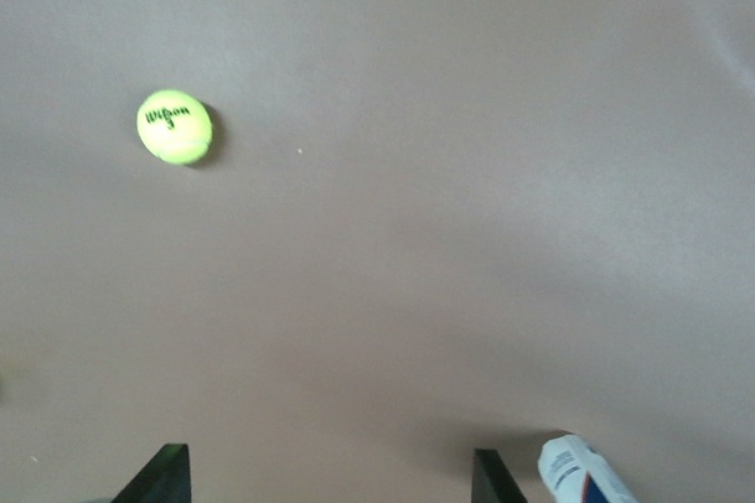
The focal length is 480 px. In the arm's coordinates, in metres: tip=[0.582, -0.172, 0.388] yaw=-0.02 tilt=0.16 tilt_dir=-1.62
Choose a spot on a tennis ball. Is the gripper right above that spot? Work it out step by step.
Tennis ball: at (175, 126)
Going straight down, the gripper lands at: (353, 262)
Error right in the picture ≈ -0.163 m
Error up in the picture ≈ 0.145 m
Picture right, in the arm's axes = (cos(yaw), sin(yaw)) = (cos(-0.02), sin(-0.02)) = (1.000, -0.020)
Picture up, in the arm's axes = (-sin(yaw), cos(yaw)) = (0.020, 1.000)
Move = error right × picture right + error up × picture up = -0.163 × (1.000, -0.020) + 0.145 × (0.020, 1.000) = (-0.160, 0.148) m
Target = tip + move = (0.582, -0.172) + (-0.160, 0.148) = (0.422, -0.024) m
Length of the move = √((-0.160)² + 0.148²) = 0.218 m
Lined up (within 0.02 m)? 0.218 ≥ 0.02, so no
